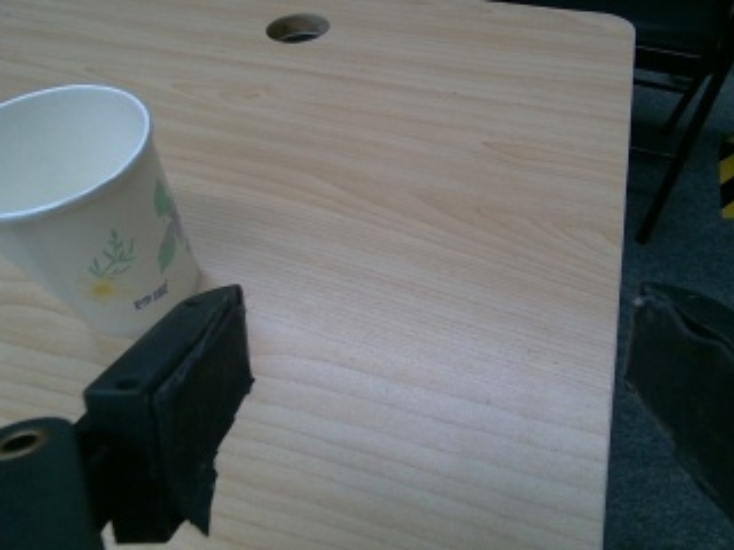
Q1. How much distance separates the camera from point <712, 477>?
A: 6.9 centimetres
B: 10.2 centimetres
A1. A

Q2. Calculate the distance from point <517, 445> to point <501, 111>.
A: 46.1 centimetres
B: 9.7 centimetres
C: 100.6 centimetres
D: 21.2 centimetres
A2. D

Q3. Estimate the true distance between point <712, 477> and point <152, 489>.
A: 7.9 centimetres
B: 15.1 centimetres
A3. A

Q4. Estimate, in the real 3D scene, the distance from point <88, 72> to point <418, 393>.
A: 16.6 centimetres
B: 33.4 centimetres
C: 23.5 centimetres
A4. B

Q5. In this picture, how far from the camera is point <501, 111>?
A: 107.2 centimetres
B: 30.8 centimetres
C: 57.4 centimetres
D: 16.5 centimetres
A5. B

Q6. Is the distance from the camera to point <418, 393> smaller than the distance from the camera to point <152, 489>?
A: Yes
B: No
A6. B

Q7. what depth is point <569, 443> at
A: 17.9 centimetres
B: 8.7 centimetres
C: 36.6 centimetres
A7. A

